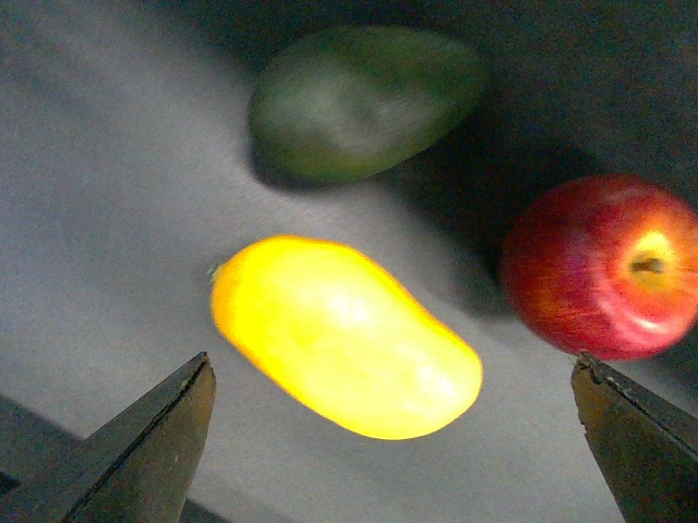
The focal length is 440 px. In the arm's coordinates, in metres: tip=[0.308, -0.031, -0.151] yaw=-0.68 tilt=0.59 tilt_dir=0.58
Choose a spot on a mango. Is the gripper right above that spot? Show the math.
Mango: pixel (344, 332)
Where the gripper would land: (336, 332)
Gap right in the image ≈ 0.003 m
Gap up in the image ≈ 0.000 m
Image right, in the arm's axes = (cos(yaw), sin(yaw)) = (cos(-0.68), sin(-0.68)) = (0.778, -0.629)
Image up, in the arm's axes = (-sin(yaw), cos(yaw)) = (0.629, 0.778)
Move = gap right × image right + gap up × image up = 0.003 × (0.778, -0.629) + 0.000 × (0.629, 0.778) = (0.002, -0.002) m
New position = tip + move = (0.308, -0.031) + (0.002, -0.002) = (0.310, -0.033) m
Length of the move = √(0.002² + (-0.002)²) = 0.003 m
Lined up (within 0.02 m)? 0.003 < 0.02, so yes
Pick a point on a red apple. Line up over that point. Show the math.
Red apple: pixel (605, 267)
Where the gripper would land: (336, 332)
Gap right in the image ≈ 0.095 m
Gap up in the image ≈ 0.025 m
Image right, in the arm's axes = (cos(yaw), sin(yaw)) = (cos(-0.68), sin(-0.68)) = (0.778, -0.629)
Image up, in the arm's axes = (-sin(yaw), cos(yaw)) = (0.629, 0.778)
Move = gap right × image right + gap up × image up = 0.095 × (0.778, -0.629) + 0.025 × (0.629, 0.778) = (0.090, -0.040) m
New position = tip + move = (0.308, -0.031) + (0.090, -0.040) = (0.398, -0.071) m
Length of the move = √(0.090² + (-0.040)²) = 0.098 m
Lined up before the move (within 0.02 m)? 0.098 ≥ 0.02, so no
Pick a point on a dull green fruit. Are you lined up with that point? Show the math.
Dull green fruit: pixel (365, 98)
Where the gripper would land: (336, 332)
Gap right in the image ≈ 0.006 m
Gap up in the image ≈ 0.082 m
Image right, in the arm's axes = (cos(yaw), sin(yaw)) = (cos(-0.68), sin(-0.68)) = (0.778, -0.629)
Image up, in the arm's axes = (-sin(yaw), cos(yaw)) = (0.629, 0.778)
Move = gap right × image right + gap up × image up = 0.006 × (0.778, -0.629) + 0.082 × (0.629, 0.778) = (0.056, 0.060) m
New position = tip + move = (0.308, -0.031) + (0.056, 0.060) = (0.364, 0.029) m
Length of the move = √(0.056² + 0.060²) = 0.082 m
Lined up (within 0.02 m)? 0.082 ≥ 0.02, so no
